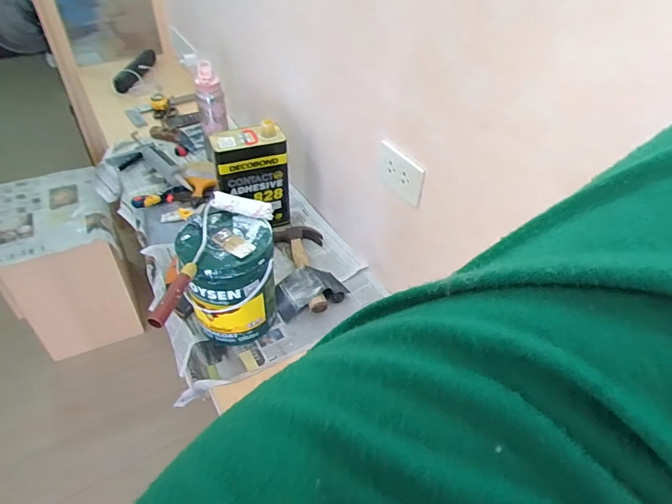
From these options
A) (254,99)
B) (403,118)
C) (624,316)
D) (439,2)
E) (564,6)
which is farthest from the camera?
(254,99)

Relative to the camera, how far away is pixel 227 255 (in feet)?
2.499

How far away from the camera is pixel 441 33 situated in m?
0.601

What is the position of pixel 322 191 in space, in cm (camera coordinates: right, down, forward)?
(-3.2, -14.8, 110.7)

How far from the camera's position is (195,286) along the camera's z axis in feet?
2.542

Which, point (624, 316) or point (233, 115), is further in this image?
point (233, 115)

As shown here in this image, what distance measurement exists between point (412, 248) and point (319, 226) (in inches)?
13.70

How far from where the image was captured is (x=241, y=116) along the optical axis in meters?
1.420

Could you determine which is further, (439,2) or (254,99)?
(254,99)

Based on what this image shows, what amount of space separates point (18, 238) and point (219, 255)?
2.990 ft

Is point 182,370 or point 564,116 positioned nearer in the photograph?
point 564,116

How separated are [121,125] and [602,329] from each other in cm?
155.3

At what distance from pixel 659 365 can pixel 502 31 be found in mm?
556

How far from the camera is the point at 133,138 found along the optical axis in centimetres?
134.4

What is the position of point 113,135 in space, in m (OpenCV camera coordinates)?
(-0.668, -0.350, 1.370)

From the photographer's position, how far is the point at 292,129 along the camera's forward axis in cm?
113.0

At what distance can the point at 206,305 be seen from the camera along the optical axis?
79.8 centimetres

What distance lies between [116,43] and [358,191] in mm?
1417

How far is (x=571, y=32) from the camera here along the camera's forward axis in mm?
464

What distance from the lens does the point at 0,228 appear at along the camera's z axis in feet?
4.357

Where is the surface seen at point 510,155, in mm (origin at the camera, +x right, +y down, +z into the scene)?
(218, -121, 570)

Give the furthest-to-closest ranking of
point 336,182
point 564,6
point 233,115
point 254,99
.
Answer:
point 233,115 → point 254,99 → point 336,182 → point 564,6

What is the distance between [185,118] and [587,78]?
1.320 meters
